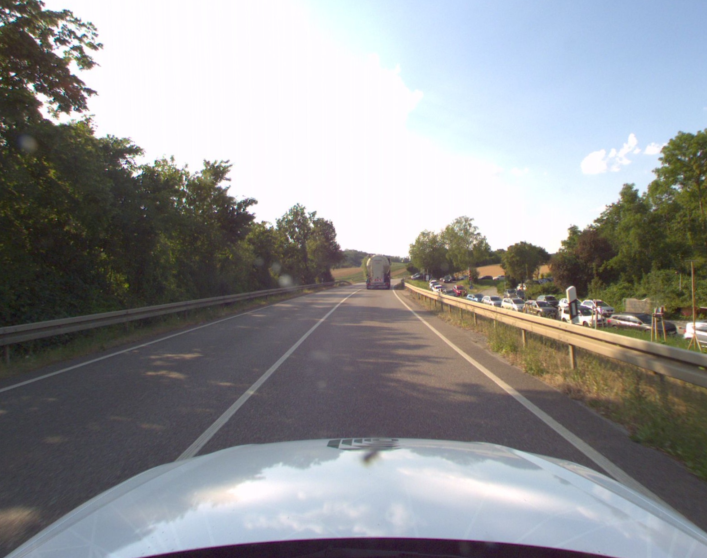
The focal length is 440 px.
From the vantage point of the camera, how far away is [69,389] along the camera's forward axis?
20.7 feet

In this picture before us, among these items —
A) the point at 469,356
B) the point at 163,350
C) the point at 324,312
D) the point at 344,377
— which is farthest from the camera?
the point at 324,312

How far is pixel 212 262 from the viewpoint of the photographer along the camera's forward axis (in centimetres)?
2581

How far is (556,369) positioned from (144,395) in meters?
6.17

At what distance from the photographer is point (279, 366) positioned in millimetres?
7746

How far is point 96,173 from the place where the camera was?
12.6 m

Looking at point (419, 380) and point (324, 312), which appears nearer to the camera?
point (419, 380)

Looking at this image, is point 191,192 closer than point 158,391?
No

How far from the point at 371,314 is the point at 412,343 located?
8.26 metres

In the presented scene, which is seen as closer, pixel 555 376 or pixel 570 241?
pixel 555 376

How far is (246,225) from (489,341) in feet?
59.3

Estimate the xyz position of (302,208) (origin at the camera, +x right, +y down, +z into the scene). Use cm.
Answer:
(-668, -914, 5722)

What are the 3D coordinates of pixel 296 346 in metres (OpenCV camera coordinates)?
(-1.30, 1.52, 9.95)

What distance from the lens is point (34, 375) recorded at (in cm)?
733

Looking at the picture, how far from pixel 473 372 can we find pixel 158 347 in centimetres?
718

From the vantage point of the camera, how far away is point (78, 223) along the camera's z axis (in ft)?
38.3

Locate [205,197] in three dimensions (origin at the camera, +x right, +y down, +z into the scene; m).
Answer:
(-8.27, -4.52, 24.38)

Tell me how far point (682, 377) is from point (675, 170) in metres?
57.9

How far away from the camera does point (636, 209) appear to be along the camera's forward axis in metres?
49.3

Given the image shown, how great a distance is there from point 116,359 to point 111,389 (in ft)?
9.13

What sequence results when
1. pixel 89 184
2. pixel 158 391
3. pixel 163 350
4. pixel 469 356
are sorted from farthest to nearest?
pixel 89 184, pixel 163 350, pixel 469 356, pixel 158 391

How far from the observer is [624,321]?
102 feet

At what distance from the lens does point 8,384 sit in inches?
264
